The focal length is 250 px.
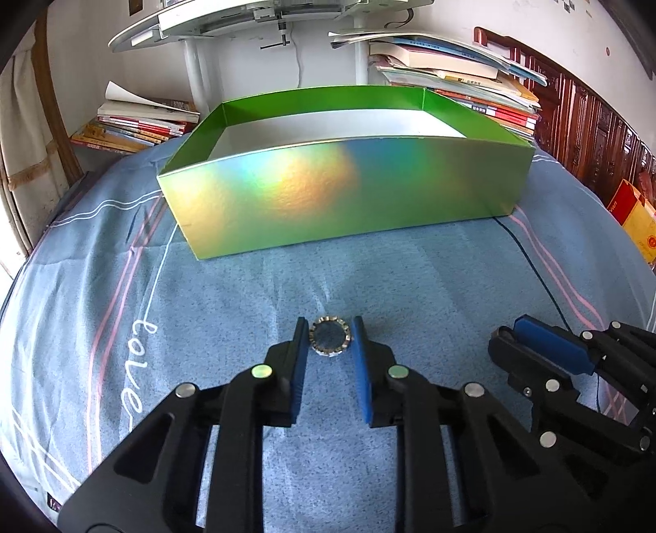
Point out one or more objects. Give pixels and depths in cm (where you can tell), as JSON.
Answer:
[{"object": "silver beaded ring bracelet", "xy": [330, 351]}, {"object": "open green holographic box", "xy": [349, 197], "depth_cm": 15.3}, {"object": "white stand post", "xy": [197, 74], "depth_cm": 35.9}]

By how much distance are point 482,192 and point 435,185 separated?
4.9 cm

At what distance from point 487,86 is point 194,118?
523mm

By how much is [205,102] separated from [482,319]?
58.7 cm

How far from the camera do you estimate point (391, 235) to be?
0.179m

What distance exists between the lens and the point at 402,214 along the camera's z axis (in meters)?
0.171

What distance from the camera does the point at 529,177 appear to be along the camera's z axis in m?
0.237

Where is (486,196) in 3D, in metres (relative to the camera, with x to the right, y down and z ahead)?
(0.128, -0.051, 0.169)

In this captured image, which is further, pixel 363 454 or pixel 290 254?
pixel 290 254

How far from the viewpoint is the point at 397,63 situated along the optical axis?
11.49 inches

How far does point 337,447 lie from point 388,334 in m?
0.065

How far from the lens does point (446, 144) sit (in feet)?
0.434

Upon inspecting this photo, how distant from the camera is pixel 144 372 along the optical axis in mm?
112

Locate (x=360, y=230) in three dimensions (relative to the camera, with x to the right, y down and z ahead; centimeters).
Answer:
(2.3, -2.1, 17.6)

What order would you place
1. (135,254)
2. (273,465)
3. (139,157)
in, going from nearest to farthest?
(273,465), (135,254), (139,157)

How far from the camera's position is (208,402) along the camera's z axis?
0.215 ft

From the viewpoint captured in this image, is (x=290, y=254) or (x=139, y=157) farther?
(x=139, y=157)

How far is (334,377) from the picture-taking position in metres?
0.114
